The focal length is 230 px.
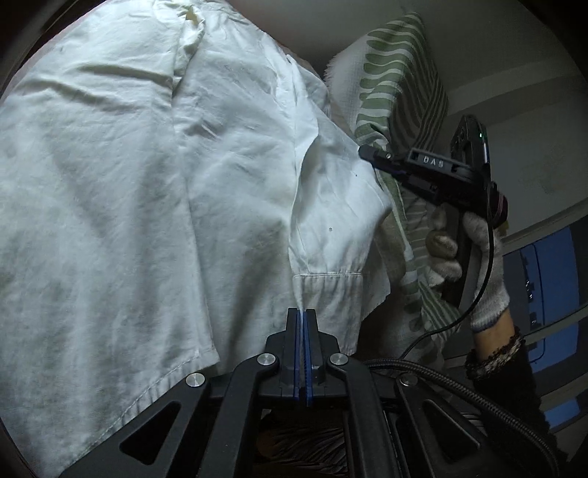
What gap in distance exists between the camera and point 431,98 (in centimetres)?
56.4

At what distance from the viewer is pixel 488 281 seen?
178 millimetres

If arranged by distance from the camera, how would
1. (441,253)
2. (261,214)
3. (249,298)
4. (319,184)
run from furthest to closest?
(441,253), (319,184), (261,214), (249,298)

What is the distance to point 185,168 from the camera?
90 mm

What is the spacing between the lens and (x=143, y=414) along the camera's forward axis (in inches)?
1.66

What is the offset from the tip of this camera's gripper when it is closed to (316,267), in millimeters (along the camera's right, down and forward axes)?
(12, -27, 3)

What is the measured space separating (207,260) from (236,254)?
16 mm

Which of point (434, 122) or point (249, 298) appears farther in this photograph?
point (434, 122)

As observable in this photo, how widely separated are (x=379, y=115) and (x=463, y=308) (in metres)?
0.449

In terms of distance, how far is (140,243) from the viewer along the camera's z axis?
66 mm

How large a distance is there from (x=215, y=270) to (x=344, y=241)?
0.298 feet

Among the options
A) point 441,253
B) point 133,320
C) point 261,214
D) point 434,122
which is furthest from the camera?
point 434,122

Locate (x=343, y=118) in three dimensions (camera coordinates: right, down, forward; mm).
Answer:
(95, -277, 395)

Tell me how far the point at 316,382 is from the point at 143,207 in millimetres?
90

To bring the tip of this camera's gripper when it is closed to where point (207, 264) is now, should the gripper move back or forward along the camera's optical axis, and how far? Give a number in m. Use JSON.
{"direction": "back", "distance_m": 0.045}

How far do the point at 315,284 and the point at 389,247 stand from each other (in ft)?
0.719

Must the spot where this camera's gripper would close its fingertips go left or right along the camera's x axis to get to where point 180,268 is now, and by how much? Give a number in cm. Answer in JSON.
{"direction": "left", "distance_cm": 4.3}

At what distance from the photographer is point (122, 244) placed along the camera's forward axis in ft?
0.197

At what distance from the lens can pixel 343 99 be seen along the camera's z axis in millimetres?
451

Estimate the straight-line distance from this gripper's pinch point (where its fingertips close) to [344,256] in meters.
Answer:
0.048

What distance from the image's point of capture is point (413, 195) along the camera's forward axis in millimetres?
810

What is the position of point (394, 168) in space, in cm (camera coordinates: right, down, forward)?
(11.3, -9.8, 22.9)

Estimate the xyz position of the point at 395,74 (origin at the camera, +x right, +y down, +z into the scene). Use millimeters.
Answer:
(243, -442, 380)

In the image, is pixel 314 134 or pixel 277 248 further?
pixel 314 134

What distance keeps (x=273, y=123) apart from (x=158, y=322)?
17.3cm

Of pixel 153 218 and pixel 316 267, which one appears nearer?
pixel 153 218

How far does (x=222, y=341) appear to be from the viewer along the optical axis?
0.275 feet
